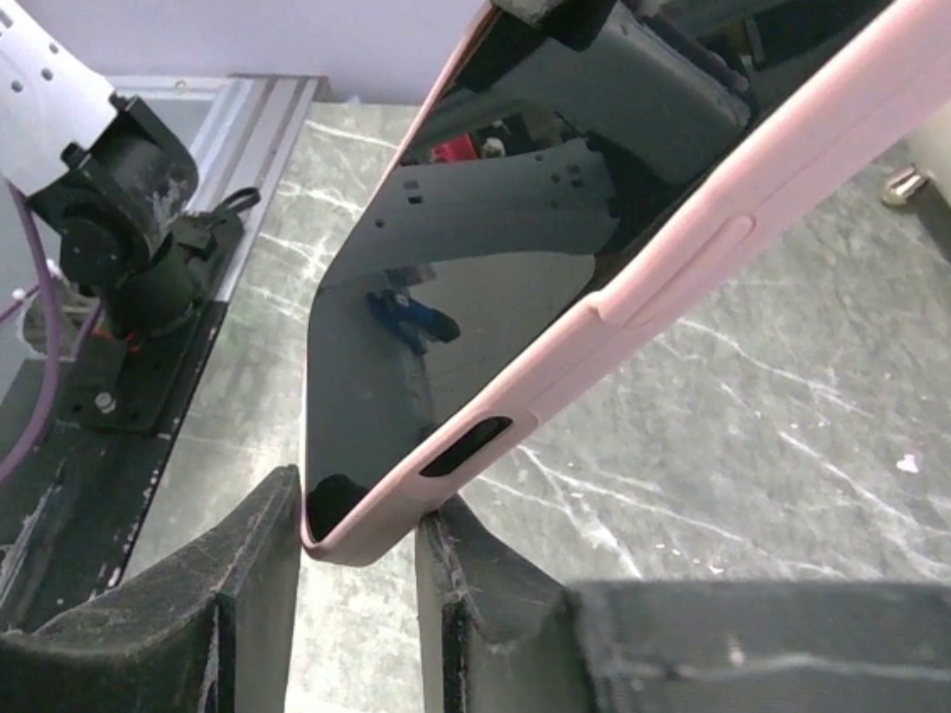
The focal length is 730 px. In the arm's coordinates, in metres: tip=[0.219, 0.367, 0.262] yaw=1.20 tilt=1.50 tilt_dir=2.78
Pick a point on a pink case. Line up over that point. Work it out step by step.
Pink case: pixel (936, 39)
Going straight down, the gripper lands at: (362, 489)
Gap right in the picture ~ 0.060 m
Gap up in the picture ~ -0.010 m (measured parallel to the ground, though from here the point appears above the landing spot)
Picture right, in the arm's axes = (cos(yaw), sin(yaw)) = (cos(1.20), sin(1.20)) = (0.362, 0.932)
Picture up, in the arm's axes = (-sin(yaw), cos(yaw)) = (-0.932, 0.362)
Move = gap right * picture right + gap up * picture up = 0.060 * (0.362, 0.932) + (-0.010) * (-0.932, 0.362) = (0.031, 0.052) m
Goal = tip + move = (0.219, 0.367) + (0.031, 0.052) = (0.250, 0.419) m
Length of the move = sqrt(0.031**2 + 0.052**2) = 0.061 m
Lined up already (within 0.02 m)? 0.061 >= 0.02, so no
